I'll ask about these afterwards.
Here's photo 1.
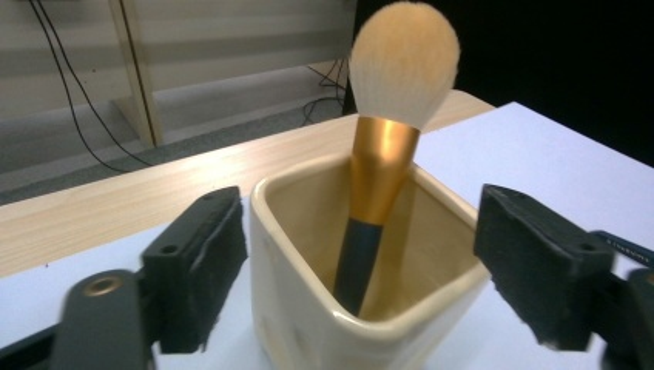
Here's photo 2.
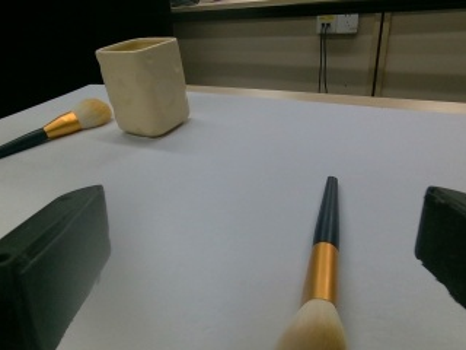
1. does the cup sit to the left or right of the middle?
left
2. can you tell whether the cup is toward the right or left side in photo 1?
right
